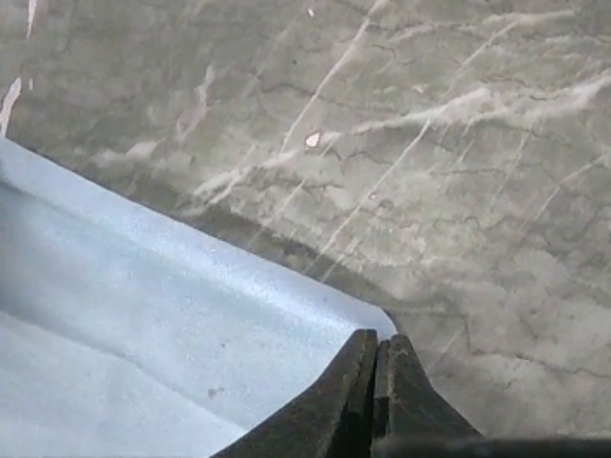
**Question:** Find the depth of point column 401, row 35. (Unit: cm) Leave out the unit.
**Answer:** 15.4

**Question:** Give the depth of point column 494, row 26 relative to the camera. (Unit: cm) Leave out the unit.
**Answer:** 14.6

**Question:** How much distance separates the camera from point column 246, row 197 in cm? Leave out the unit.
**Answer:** 17.0

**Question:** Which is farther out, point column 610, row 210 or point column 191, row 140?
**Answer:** point column 191, row 140

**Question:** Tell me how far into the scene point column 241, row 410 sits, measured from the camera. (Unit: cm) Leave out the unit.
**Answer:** 17.2

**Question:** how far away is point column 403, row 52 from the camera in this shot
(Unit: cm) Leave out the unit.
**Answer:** 15.4

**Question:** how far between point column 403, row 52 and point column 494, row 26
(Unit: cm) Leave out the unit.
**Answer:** 2.1

